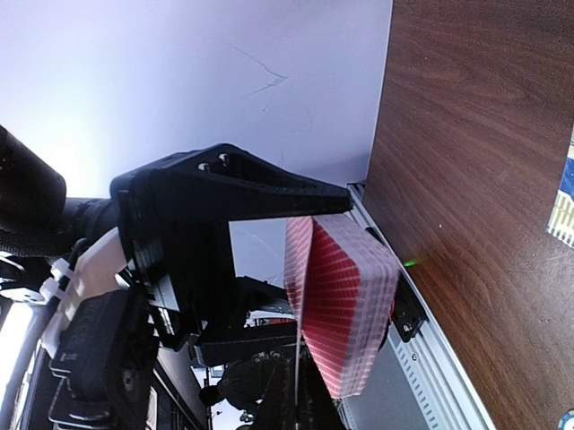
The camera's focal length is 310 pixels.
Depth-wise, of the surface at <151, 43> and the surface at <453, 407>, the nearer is the surface at <453, 407>.
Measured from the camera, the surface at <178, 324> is 15.5 centimeters away.
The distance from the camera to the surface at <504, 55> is 19.7 centimeters.
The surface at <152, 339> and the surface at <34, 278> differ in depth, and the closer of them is the surface at <152, 339>.
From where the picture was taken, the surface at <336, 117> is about 50.8 centimeters away.
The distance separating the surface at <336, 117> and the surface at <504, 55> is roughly 33.1 centimeters.
